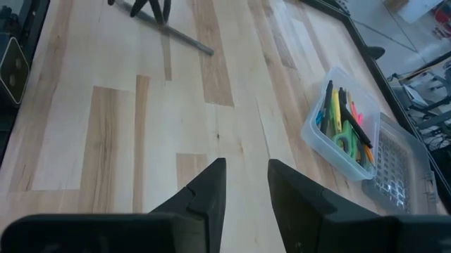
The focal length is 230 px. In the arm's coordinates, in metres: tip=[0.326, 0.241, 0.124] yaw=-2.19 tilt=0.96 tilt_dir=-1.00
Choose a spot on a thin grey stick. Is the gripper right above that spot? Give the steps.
Thin grey stick: pixel (179, 36)
Spot straight below the gripper: (168, 210)
Gap right in the image ≈ -0.013 m (measured parallel to the ground, though from here the point appears right of the landing spot)
Gap up in the image ≈ 0.249 m
Image right, in the arm's axes = (cos(yaw), sin(yaw)) = (cos(-2.19), sin(-2.19)) = (-0.580, -0.814)
Image up, in the arm's axes = (-sin(yaw), cos(yaw)) = (0.814, -0.580)
Move = gap right × image right + gap up × image up = -0.013 × (-0.580, -0.814) + 0.249 × (0.814, -0.580) = (0.210, -0.134) m
Target = tip + move = (0.326, 0.241) + (0.210, -0.134) = (0.536, 0.107) m
Length of the move = √(0.210² + (-0.134)²) = 0.249 m
Lined up (within 0.02 m)? 0.249 ≥ 0.02, so no
